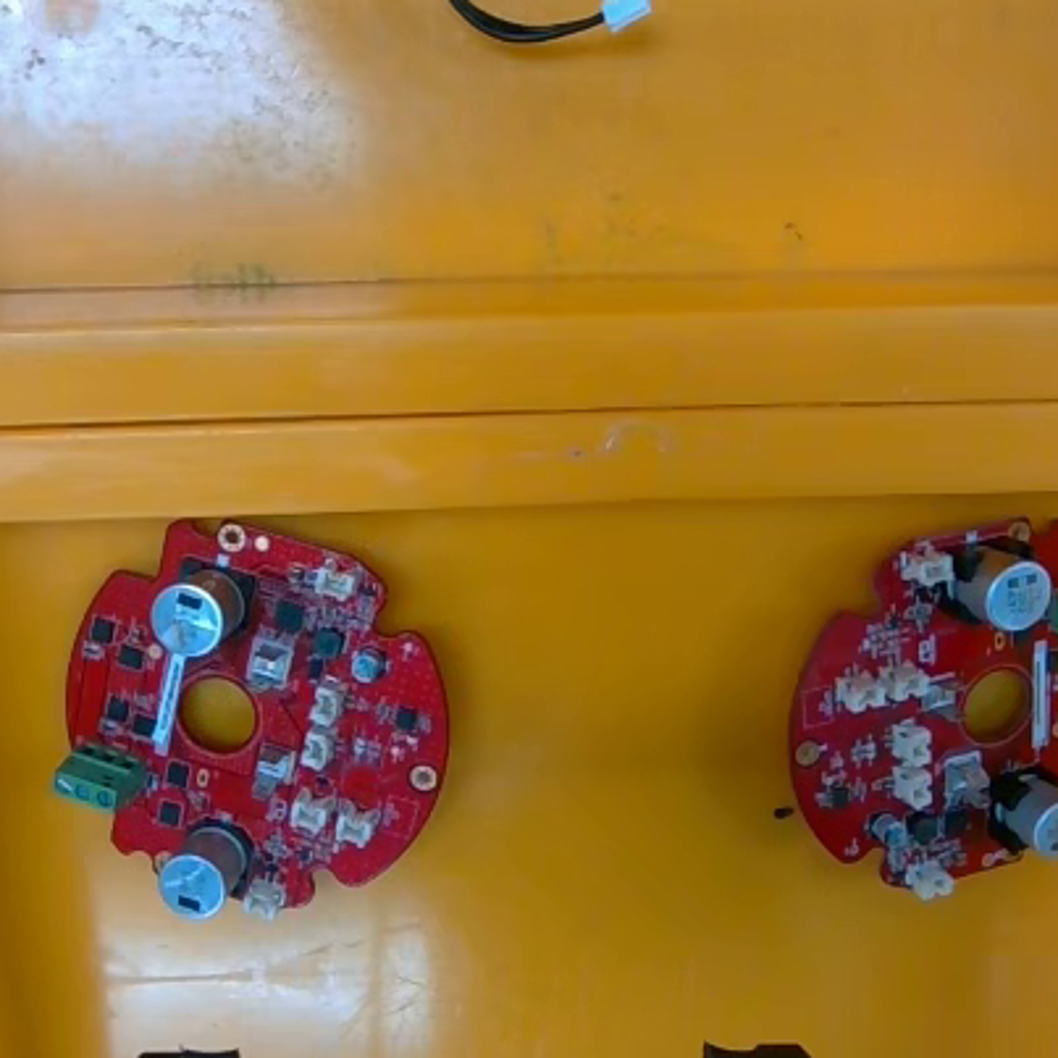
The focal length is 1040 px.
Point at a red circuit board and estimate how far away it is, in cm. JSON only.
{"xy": [116, 668], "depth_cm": 24.1}
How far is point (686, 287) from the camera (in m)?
0.22
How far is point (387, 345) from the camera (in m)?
0.16
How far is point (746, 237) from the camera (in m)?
0.22
